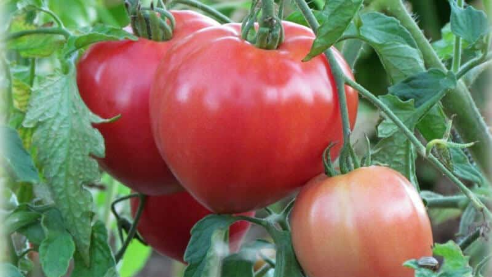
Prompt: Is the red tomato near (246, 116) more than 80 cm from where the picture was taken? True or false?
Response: false

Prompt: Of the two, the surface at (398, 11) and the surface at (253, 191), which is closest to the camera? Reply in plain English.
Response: The surface at (253, 191) is closest.

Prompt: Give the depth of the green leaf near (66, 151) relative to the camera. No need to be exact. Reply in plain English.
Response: 67 cm or so.

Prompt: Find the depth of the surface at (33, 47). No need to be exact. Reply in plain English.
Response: 78 cm from the camera.

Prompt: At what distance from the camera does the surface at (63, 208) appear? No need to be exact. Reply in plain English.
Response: That's 68 cm.

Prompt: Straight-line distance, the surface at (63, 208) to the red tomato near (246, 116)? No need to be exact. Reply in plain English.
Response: Just about 11 cm.

